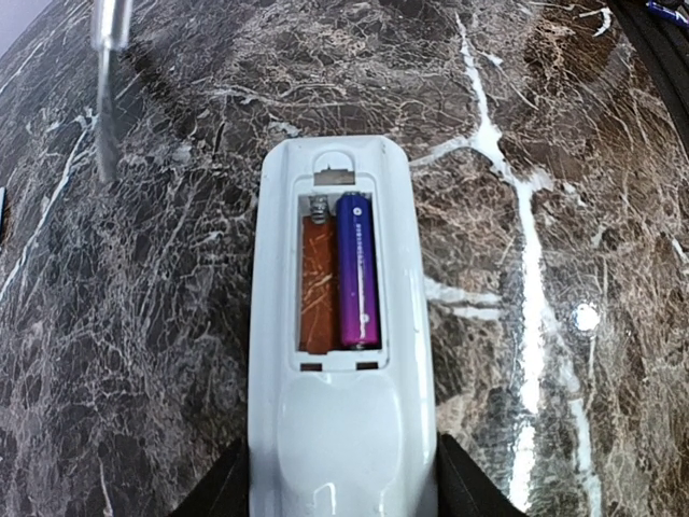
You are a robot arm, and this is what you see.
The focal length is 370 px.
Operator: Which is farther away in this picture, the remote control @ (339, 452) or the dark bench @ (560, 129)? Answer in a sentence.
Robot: Of the pair the remote control @ (339, 452) and the dark bench @ (560, 129), the one farther out is the dark bench.
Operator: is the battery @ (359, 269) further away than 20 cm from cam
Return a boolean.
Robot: false
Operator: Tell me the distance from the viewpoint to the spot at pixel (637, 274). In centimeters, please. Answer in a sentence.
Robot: The range from the camera to the spot at pixel (637, 274) is 10.5 cm.
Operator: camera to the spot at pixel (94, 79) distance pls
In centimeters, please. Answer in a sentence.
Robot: The distance between the lens and the spot at pixel (94, 79) is 20.7 cm.
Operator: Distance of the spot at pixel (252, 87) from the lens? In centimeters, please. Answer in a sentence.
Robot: The spot at pixel (252, 87) is at a depth of 16.7 cm.
